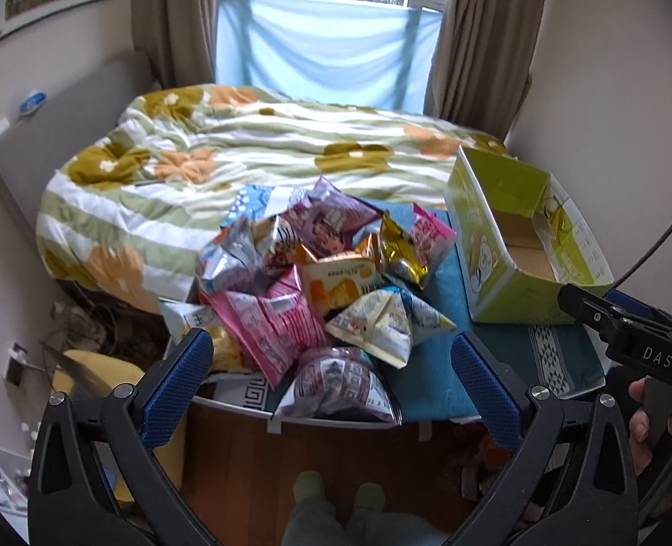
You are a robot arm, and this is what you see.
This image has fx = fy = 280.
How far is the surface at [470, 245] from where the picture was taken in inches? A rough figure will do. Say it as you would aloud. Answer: Sixteen inches.
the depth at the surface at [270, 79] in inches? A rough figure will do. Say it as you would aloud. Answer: Forty-eight inches.
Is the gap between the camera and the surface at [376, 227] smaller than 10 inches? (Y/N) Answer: N.
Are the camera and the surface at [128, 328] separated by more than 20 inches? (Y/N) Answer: Y.
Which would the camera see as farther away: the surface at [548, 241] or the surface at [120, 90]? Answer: The surface at [120, 90].
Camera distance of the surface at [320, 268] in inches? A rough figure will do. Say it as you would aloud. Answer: Thirteen inches.
